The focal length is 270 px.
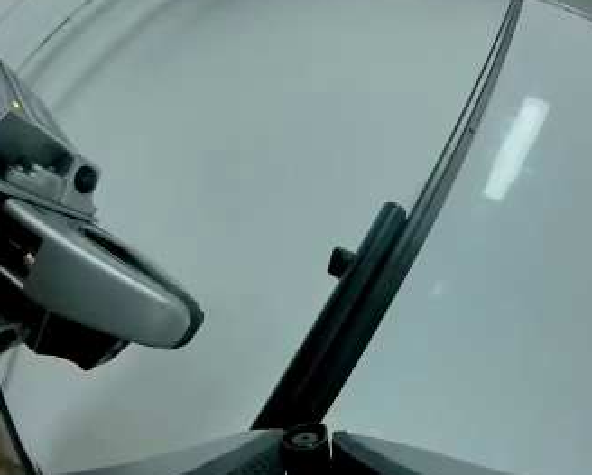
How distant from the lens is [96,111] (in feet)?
4.060

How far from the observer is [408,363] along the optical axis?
41.0 centimetres

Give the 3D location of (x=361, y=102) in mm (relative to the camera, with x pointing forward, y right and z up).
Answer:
(726, 174, 376)

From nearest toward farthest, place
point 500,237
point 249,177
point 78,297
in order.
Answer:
point 78,297 → point 500,237 → point 249,177

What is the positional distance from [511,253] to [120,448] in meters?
0.942

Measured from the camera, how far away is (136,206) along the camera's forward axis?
81.9 centimetres

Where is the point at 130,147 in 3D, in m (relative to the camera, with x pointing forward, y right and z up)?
(0.978, -0.626, 0.362)

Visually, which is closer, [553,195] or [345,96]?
[553,195]

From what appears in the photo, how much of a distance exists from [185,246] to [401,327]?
21.49 inches

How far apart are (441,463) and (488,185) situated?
62.5 centimetres

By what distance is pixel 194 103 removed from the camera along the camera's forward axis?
0.965m

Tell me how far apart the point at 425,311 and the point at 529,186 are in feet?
1.247

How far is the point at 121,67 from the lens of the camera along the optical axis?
135.4 cm

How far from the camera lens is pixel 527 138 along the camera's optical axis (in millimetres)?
545

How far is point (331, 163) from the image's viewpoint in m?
0.655

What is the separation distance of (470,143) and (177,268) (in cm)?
65.0

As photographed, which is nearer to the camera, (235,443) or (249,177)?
(235,443)

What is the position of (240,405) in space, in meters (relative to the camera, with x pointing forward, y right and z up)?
(0.460, -0.112, -0.319)

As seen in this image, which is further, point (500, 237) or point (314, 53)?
point (314, 53)

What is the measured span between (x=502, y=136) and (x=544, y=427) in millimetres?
643

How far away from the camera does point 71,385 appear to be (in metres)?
0.531

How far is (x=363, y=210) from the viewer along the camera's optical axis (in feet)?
1.885

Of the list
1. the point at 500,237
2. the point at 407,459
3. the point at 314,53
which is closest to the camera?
the point at 407,459
